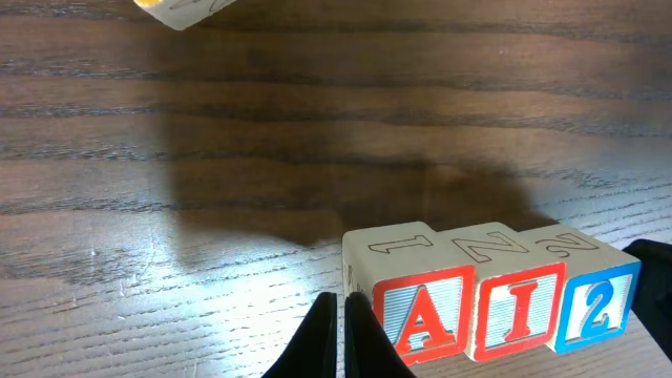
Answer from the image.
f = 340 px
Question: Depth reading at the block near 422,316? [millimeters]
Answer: 91

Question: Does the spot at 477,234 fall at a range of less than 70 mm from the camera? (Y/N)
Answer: N

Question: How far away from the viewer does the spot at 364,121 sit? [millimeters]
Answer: 102

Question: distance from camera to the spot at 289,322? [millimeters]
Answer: 117

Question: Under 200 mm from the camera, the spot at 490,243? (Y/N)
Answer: Y

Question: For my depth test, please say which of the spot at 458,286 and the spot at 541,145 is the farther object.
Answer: spot at 541,145

